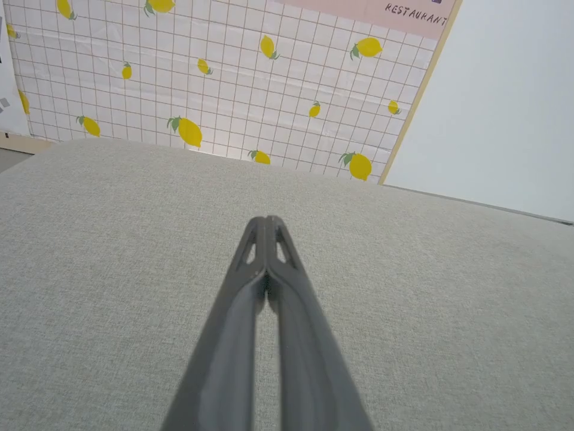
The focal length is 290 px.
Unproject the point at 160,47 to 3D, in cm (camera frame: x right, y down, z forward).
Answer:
(-37.5, -50.3, 81.7)

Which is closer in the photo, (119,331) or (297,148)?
(119,331)

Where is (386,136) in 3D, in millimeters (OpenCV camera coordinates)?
(326, -260, 994)

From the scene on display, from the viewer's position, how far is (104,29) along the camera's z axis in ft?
2.56

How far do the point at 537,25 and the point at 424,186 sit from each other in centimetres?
60.4

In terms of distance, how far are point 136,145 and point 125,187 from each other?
14.9 centimetres

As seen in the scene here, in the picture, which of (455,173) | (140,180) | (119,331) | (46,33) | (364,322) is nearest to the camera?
(119,331)

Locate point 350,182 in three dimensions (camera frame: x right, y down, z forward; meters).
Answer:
(0.107, -0.056, 0.510)

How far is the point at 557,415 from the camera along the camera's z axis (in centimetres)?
24.0

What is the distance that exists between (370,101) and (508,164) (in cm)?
68.6

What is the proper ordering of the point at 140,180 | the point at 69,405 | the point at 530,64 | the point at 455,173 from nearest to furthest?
the point at 69,405
the point at 140,180
the point at 530,64
the point at 455,173

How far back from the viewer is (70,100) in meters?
0.89

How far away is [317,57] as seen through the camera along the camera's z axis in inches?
33.73

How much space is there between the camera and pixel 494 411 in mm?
230

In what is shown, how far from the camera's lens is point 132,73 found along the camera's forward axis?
855 mm

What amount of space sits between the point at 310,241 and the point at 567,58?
124.7 centimetres

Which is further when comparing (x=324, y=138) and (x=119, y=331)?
(x=324, y=138)

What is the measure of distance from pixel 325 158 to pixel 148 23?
2.256 feet

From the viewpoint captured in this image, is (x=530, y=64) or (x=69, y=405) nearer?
(x=69, y=405)

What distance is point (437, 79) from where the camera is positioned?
1.00 metres

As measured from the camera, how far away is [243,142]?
0.99m

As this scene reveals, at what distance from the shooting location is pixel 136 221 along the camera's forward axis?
301 millimetres

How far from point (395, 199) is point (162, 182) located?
0.36m
